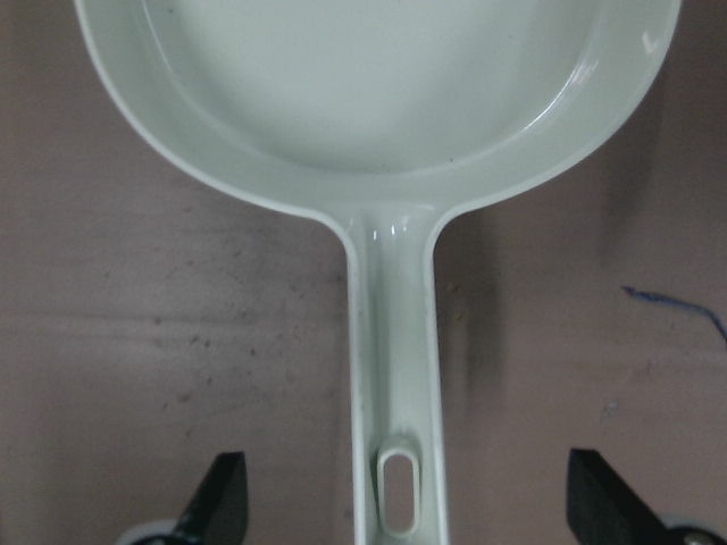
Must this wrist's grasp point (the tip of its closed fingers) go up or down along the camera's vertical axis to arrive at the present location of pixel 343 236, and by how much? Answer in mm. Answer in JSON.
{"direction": "up", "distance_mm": 70}

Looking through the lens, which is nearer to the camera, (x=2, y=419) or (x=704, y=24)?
(x=704, y=24)

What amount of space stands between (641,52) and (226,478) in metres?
0.19

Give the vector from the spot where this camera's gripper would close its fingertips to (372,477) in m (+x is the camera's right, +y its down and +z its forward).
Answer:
(-0.010, 0.012, 0.019)

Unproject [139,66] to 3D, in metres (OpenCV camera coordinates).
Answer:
(-0.091, -0.082, 0.211)

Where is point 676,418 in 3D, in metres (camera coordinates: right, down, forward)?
(0.156, 0.073, 0.264)

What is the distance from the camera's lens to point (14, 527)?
0.27m

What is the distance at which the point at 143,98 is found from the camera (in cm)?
20.1

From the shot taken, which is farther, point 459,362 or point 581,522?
point 459,362

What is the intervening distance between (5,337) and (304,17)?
0.683 feet

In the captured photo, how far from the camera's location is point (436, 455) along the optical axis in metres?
0.18

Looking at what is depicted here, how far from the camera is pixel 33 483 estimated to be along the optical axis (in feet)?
0.88

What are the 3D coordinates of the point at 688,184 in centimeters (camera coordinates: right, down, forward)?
(15.0, -4.1, 24.4)

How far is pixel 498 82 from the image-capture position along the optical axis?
0.766 feet

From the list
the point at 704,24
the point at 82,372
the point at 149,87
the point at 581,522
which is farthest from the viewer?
the point at 82,372

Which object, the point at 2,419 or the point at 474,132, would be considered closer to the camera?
the point at 474,132

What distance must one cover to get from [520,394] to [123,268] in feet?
0.66

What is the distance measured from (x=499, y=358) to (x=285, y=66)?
16.8 centimetres

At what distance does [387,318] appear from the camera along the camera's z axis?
0.18 m

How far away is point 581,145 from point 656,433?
0.548ft

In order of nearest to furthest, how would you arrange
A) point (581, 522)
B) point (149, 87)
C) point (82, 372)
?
point (581, 522) → point (149, 87) → point (82, 372)

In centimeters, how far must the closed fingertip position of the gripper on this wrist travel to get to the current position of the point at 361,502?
2.6

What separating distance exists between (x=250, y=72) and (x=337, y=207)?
88mm

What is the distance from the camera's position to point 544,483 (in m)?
0.27

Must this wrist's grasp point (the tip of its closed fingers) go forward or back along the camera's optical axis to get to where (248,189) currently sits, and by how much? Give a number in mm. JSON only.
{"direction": "forward", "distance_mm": 26}

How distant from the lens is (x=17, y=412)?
26.2 centimetres

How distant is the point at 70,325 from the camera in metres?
0.26
